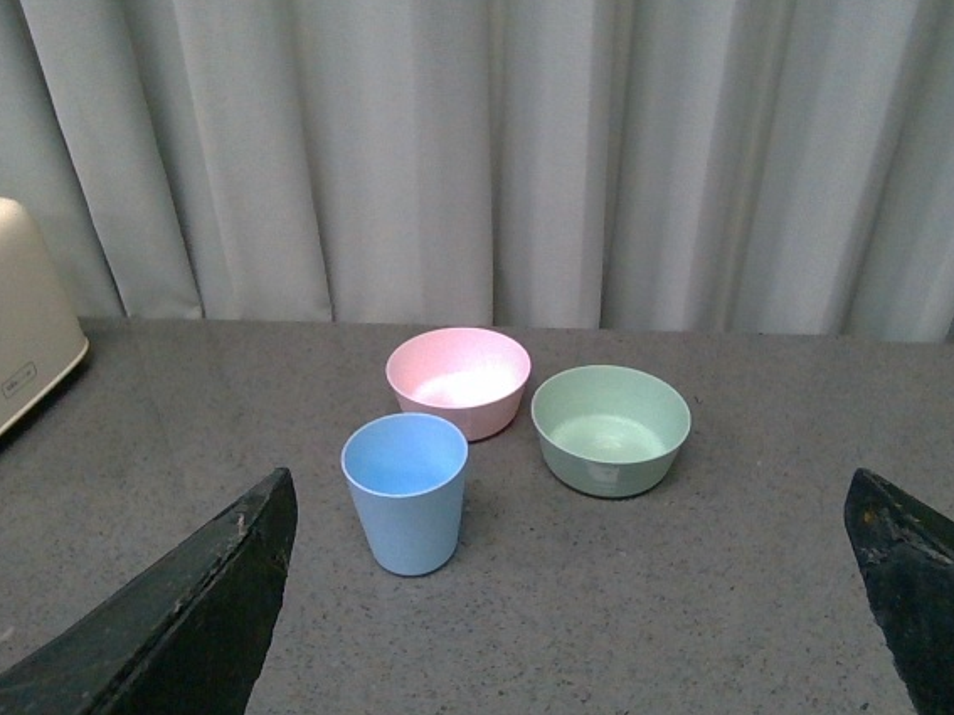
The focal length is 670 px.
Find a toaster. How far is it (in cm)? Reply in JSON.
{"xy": [24, 340], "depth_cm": 55.3}
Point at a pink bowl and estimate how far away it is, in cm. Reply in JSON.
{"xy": [455, 374], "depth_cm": 61.0}
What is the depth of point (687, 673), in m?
0.371
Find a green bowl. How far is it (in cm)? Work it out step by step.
Pixel: (611, 424)
Edges: (537, 431), (689, 431)
Size in the image = 689 - 537 = 152 px
Physical size ~ 11.4 cm
Distance from the camera = focal length * physical size / size in the image = 670 * 11.4 / 152 = 50.2 cm
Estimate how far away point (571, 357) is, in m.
0.666
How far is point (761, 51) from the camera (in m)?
0.598
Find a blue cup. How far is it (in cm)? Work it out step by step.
Pixel: (402, 461)
Edges: (404, 413), (404, 574)
Size in the image = 574 - 413 = 161 px
Physical size ~ 10.2 cm
Distance from the camera = focal length * physical size / size in the image = 670 * 10.2 / 161 = 42.4 cm
